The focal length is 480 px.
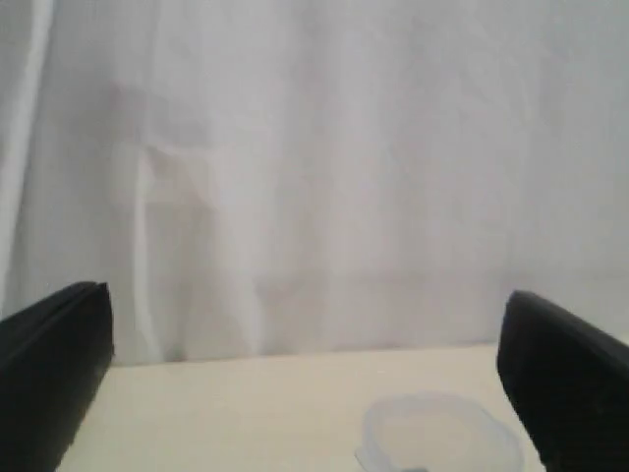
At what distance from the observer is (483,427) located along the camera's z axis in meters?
0.539

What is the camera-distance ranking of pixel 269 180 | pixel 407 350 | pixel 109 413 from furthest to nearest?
pixel 407 350 → pixel 269 180 → pixel 109 413

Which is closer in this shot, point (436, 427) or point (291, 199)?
point (436, 427)

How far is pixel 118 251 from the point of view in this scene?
0.590 metres

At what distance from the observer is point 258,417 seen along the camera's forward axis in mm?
533

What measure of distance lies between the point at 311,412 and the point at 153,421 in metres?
0.170

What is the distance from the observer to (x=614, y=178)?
0.716 metres

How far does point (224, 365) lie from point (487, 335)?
1.293ft

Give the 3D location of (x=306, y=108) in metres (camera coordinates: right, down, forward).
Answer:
(-0.008, -0.131, 0.601)

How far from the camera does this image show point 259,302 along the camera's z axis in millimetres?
652

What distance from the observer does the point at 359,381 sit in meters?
0.618

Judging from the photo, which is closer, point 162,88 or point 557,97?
point 162,88

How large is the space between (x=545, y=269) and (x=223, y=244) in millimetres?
479

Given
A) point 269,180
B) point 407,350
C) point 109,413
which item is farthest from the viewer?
point 407,350

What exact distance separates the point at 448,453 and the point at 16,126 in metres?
0.562

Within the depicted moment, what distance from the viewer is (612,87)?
2.221 ft

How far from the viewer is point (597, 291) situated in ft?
2.489

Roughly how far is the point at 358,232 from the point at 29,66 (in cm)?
42.6

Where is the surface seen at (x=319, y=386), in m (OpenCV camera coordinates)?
(0.009, 0.214, 0.601)

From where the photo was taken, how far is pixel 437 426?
537 mm

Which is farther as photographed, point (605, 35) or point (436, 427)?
point (605, 35)

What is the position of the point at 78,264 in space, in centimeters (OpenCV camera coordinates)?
(-28.2, 6.0, 58.6)

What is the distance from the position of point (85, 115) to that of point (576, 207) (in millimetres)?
671
